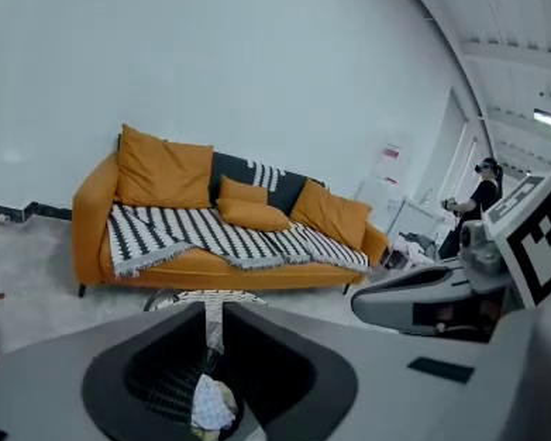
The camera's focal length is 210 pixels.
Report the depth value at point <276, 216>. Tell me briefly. It's about 1.13 m away.
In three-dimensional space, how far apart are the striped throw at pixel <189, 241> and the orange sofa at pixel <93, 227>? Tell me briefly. It comes to 0.35 m.
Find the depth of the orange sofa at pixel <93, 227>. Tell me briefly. Approximately 0.51 m.
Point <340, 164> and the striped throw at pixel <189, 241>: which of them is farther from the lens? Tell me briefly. My answer is point <340, 164>.
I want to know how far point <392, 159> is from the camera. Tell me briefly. The camera is 1.83 m from point <392, 159>.
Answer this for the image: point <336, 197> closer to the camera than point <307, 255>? nope
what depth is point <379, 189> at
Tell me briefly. Estimated at 1.92 m.
